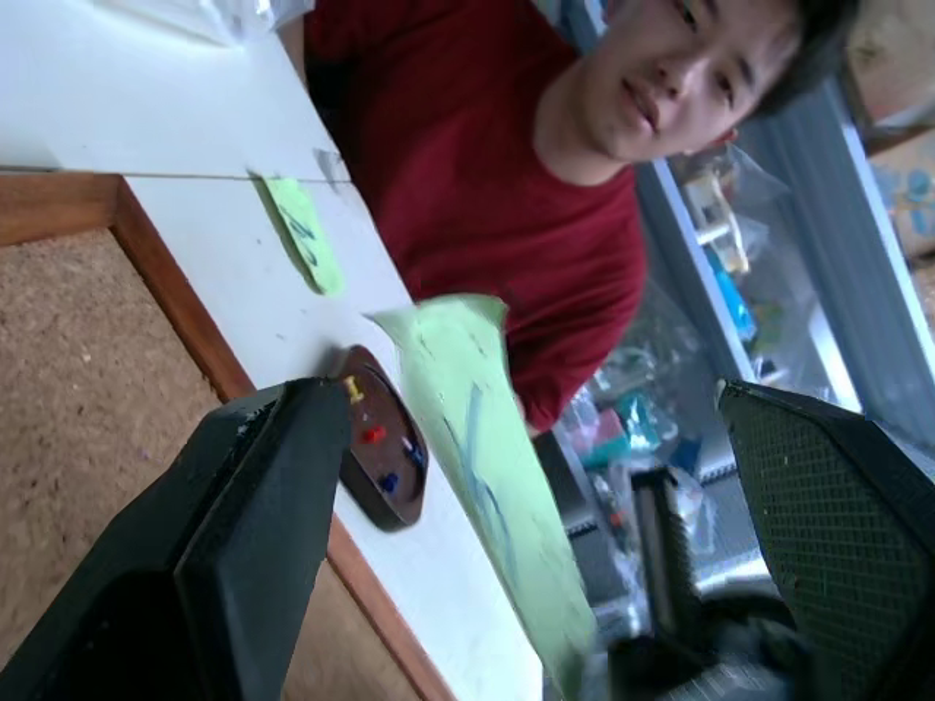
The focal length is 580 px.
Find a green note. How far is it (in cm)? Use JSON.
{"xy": [289, 197], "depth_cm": 39.7}
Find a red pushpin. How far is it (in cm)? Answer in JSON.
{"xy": [374, 434], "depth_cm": 34.2}
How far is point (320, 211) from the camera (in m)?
0.45
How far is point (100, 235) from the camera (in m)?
0.19
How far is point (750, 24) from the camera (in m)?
0.45
